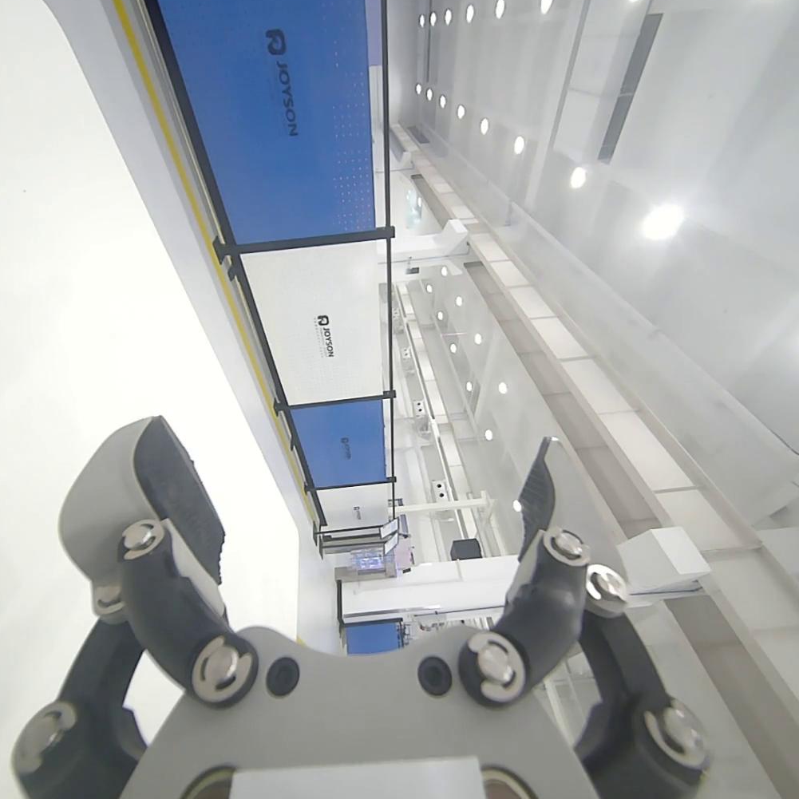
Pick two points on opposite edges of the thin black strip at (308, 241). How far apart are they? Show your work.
Real span ≈ 87.1 cm
Edge pixels: (223, 252), (394, 231)
Span in pixels = sqrt((394 - 223)^2 + (252 - 231)^2) = 172 px
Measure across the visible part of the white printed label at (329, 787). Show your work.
Real span ≈ 3.4 cm
Edge pixels: (231, 787), (482, 787)
Span in pixels = 482 - 231 = 251 px
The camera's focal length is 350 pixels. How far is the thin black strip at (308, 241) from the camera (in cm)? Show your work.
Depth = focal length * real span / span in pixels = 350 * 87.1 / 172 = 177.2 cm
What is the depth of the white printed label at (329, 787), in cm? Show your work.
Depth = focal length * real span / span in pixels = 350 * 3.4 / 251 = 4.7 cm
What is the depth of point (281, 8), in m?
1.248
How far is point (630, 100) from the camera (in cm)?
357.9
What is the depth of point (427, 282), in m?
6.103
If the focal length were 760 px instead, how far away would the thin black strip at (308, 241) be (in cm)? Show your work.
Depth = focal length * real span / span in pixels = 760 * 87.1 / 172 = 384.9 cm
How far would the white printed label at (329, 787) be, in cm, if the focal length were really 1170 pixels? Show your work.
Depth = focal length * real span / span in pixels = 1170 * 3.4 / 251 = 15.8 cm
